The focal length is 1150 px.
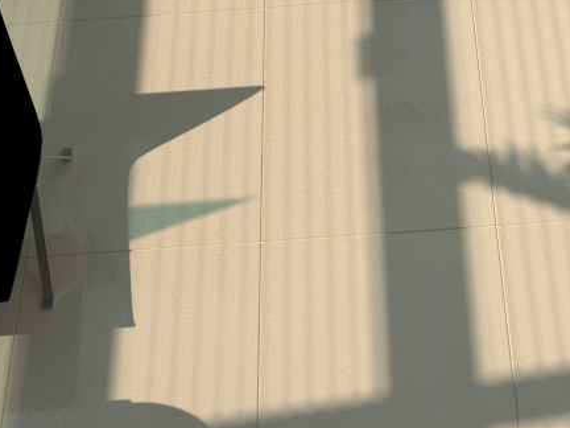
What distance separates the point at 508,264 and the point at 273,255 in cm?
81

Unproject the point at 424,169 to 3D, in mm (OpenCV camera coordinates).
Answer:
(501, -158, 4143)

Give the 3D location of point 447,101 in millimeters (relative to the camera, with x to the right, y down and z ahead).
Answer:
(610, -419, 4320)

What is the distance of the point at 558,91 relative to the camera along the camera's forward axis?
14.0 feet

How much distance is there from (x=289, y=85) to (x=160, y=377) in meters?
1.30

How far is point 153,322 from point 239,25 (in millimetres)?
1372

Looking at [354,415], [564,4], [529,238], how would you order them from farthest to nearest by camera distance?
1. [564,4]
2. [529,238]
3. [354,415]

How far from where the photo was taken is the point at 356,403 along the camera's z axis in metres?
3.62

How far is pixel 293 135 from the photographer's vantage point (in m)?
4.31

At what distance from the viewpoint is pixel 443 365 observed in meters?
3.66

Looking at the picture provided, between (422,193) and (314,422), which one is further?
(422,193)

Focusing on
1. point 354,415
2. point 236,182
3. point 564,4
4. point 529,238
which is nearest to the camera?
point 354,415

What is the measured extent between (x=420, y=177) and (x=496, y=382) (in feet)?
2.85

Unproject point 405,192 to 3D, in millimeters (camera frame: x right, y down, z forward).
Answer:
(429, -77, 4094)

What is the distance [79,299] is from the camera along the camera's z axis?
13.1 feet

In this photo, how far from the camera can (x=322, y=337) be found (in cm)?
379

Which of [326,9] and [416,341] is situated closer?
[416,341]

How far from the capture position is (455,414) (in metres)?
3.55

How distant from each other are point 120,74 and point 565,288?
6.32ft

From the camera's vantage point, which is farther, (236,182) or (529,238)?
(236,182)

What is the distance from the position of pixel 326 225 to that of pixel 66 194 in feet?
3.14

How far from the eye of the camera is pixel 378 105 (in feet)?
14.3

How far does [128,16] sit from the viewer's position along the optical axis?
4.79m
